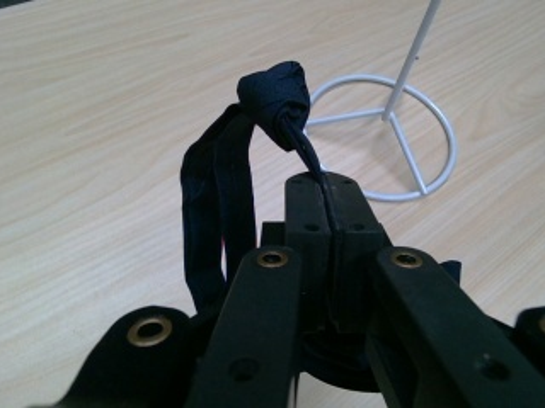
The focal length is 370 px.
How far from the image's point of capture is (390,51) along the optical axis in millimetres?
376

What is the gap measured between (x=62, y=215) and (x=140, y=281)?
78 millimetres

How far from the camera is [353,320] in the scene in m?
0.09

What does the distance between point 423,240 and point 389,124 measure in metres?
0.11

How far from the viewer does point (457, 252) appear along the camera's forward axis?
0.891 feet

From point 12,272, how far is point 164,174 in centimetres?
11.7

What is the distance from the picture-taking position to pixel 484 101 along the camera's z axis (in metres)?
0.35

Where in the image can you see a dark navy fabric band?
[276, 94]

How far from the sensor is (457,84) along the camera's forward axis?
1.178ft

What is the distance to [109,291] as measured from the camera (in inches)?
9.68

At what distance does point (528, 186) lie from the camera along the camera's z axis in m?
0.30

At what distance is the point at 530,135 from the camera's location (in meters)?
0.33

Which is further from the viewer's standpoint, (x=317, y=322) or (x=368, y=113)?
(x=368, y=113)

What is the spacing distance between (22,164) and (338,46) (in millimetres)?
300

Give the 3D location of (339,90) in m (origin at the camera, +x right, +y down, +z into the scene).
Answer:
(0.063, -0.106, 0.343)

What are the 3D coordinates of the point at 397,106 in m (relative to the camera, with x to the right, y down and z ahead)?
(0.117, -0.091, 0.339)

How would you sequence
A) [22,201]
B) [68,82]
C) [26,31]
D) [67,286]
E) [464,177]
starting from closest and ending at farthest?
[67,286]
[22,201]
[464,177]
[68,82]
[26,31]

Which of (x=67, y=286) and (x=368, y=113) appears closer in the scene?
(x=67, y=286)
